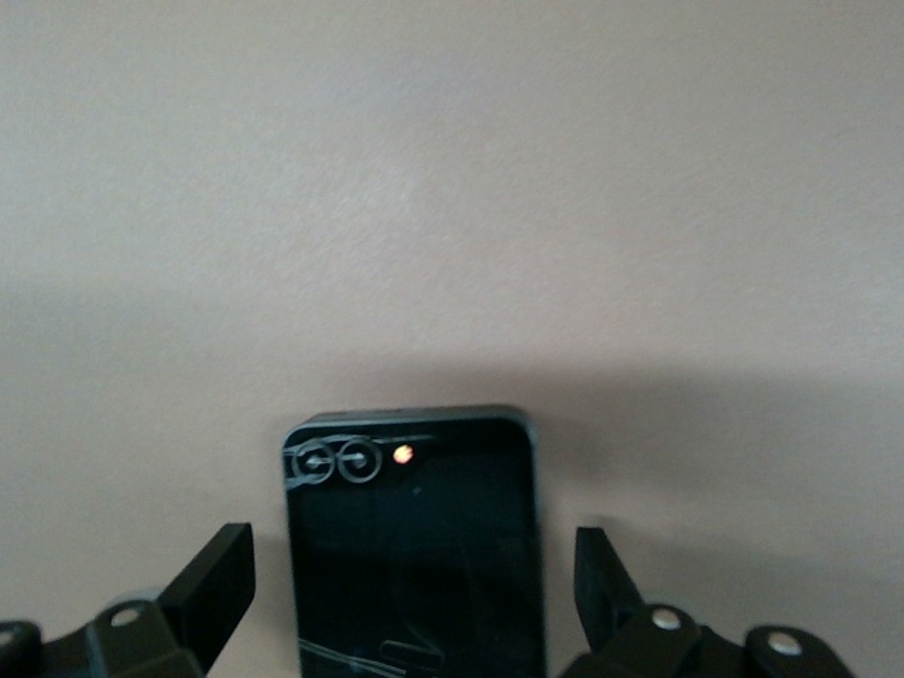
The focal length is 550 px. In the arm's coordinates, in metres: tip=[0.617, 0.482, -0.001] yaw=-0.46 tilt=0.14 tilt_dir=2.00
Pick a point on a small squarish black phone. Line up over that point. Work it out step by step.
Small squarish black phone: at (414, 544)
Where the gripper would land: (419, 540)
Offset right in the picture: about 0.000 m
Offset up in the picture: about 0.004 m
Picture right, in the arm's axes = (cos(yaw), sin(yaw)) = (cos(-0.46), sin(-0.46)) = (0.896, -0.444)
Picture up, in the arm's axes = (-sin(yaw), cos(yaw)) = (0.444, 0.896)
Move = offset right * picture right + offset up * picture up = 0.000 * (0.896, -0.444) + 0.004 * (0.444, 0.896) = (0.002, 0.004) m
Goal = tip + move = (0.617, 0.482) + (0.002, 0.004) = (0.619, 0.486) m
Distance to move = sqrt(0.002^2 + 0.004^2) = 0.004 m
Lined up already (within 0.02 m)? 0.004 < 0.02, so yes
